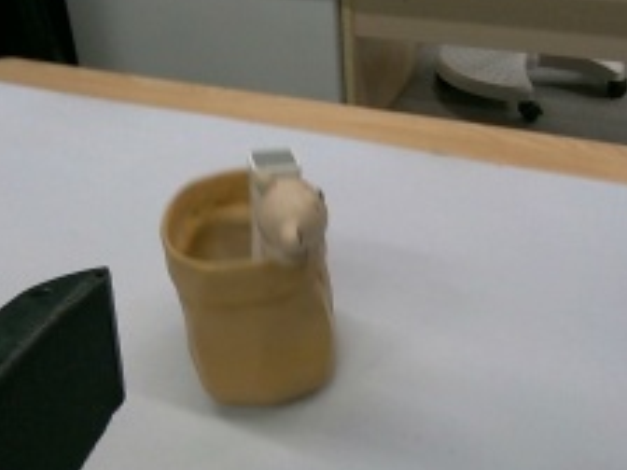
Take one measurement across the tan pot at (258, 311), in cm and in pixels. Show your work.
Actual size ≈ 10.5 cm
Edges: (223, 176), (283, 400)
Size in pixels = sqrt((283 - 223)^2 + (400 - 176)^2) = 232 px
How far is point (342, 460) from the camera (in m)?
0.24
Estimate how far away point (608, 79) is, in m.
1.89
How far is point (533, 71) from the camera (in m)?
1.97
